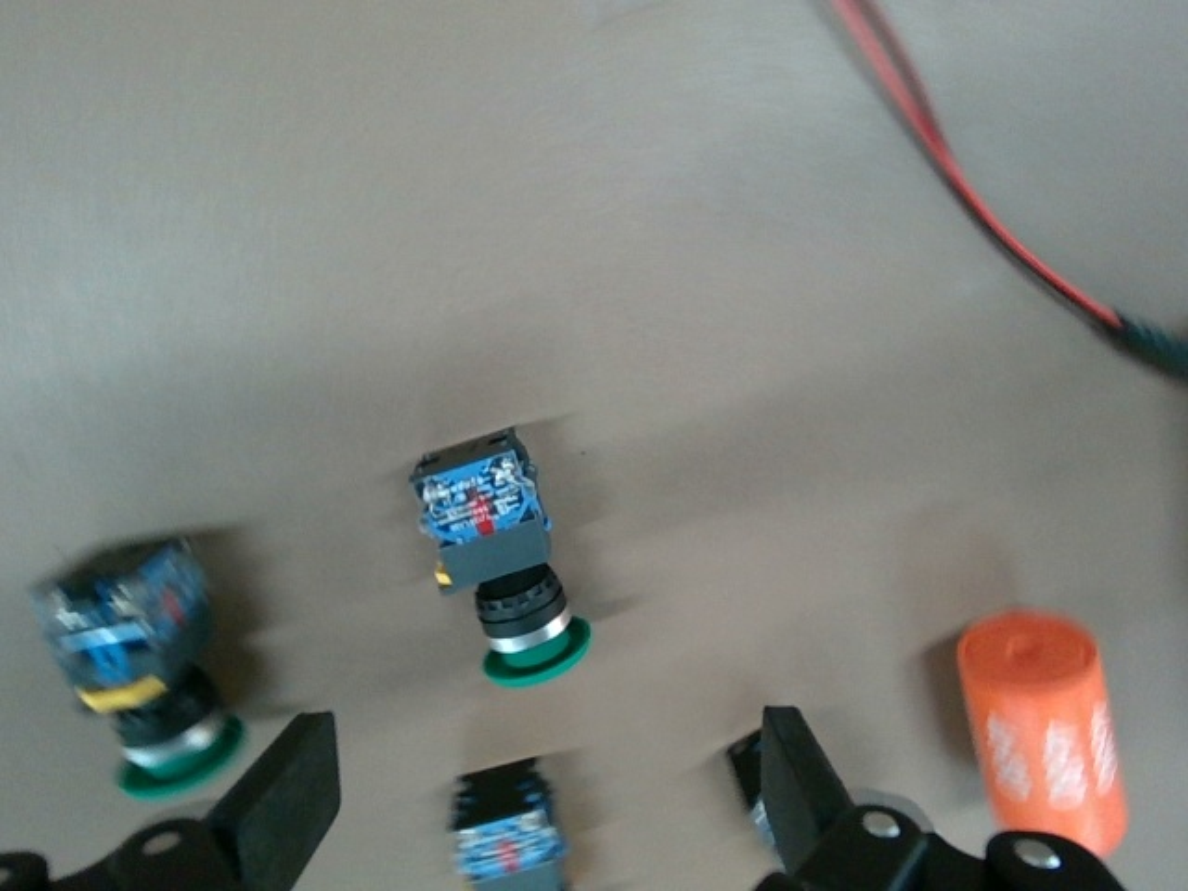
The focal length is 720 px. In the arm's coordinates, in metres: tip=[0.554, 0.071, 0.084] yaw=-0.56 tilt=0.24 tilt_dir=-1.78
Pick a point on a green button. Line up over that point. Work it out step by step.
Green button: pixel (500, 555)
Where the gripper would land: (549, 580)
Offset right in the image ≈ -0.014 m
Offset up in the image ≈ 0.011 m
Image right, in the arm's axes = (cos(yaw), sin(yaw)) = (cos(-0.56), sin(-0.56)) = (0.847, -0.531)
Image up, in the arm's axes = (-sin(yaw), cos(yaw)) = (0.531, 0.847)
Move = offset right × image right + offset up × image up = -0.014 × (0.847, -0.531) + 0.011 × (0.531, 0.847) = (-0.006, 0.017) m
New position = tip + move = (0.554, 0.071) + (-0.006, 0.017) = (0.548, 0.088) m
Length of the move = √((-0.006)² + 0.017²) = 0.018 m
Lined up before moving (within 0.02 m)? 0.018 < 0.02, so yes
